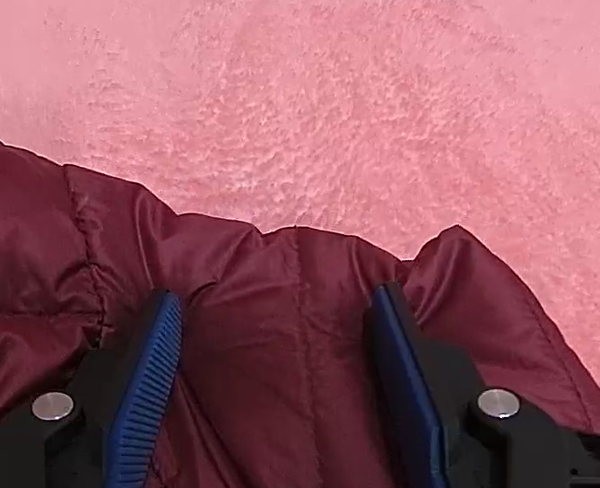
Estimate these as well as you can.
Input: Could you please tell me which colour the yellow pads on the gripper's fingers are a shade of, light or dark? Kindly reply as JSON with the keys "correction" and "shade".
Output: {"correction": "The pads are blue, not yellow", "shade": "dark"}
Input: Say the depth of pixel <255, 335>. In centimeters, please. Just the number.
Output: 12.9
Input: How far are pixel <110, 219> and the pink blanket at pixel <363, 78> from each other, in centimeters? Just the number.
Output: 13.3
Input: How far is pixel <428, 370> from where the picture was taken, in centimeters? Just the number.
Output: 9.2
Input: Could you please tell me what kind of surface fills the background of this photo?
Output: A soft, fuzzy pink fabric
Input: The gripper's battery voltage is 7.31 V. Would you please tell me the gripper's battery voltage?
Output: The gripper's battery voltage is 7.31 V.
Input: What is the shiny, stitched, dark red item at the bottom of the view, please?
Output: A quilted garment, likely a puffer jacket
Input: Checking: how far is the pink blanket at pixel <363, 78> from my camera right now, in centimeters? Just the number.
Output: 22.7
